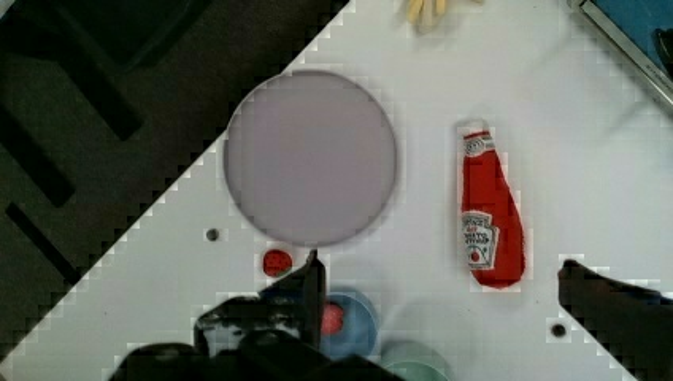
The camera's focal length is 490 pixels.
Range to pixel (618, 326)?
138mm.
